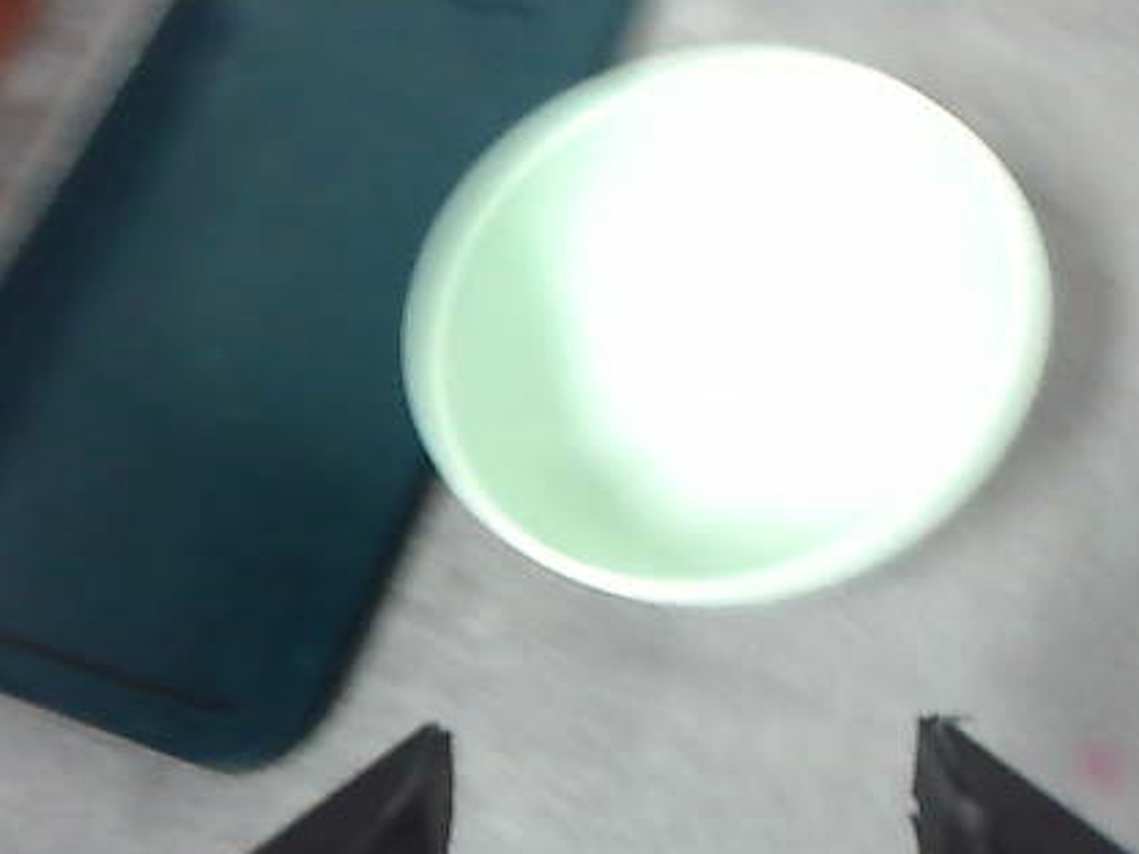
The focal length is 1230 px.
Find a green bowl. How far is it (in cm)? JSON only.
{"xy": [729, 305], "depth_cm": 33.4}
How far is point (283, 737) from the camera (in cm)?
29.8
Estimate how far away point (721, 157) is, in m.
0.320
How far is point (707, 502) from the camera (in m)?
0.313
